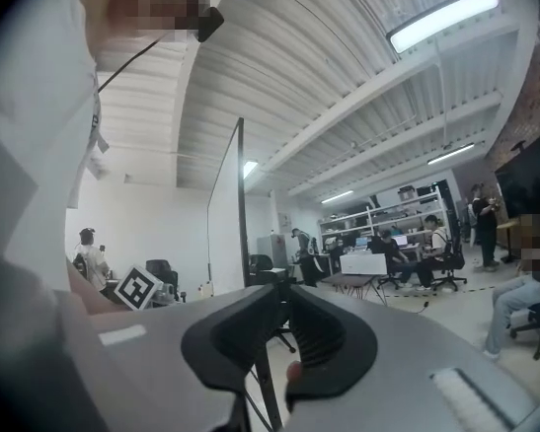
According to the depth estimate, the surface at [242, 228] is 0.39 m from the camera.
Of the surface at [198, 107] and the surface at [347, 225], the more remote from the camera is the surface at [347, 225].
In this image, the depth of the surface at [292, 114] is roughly 1.72 m.
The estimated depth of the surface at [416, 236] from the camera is 2.55 m.
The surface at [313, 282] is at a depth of 3.11 m.
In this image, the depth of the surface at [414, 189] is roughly 2.66 m.
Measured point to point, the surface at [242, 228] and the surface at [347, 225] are 4.66 m apart.
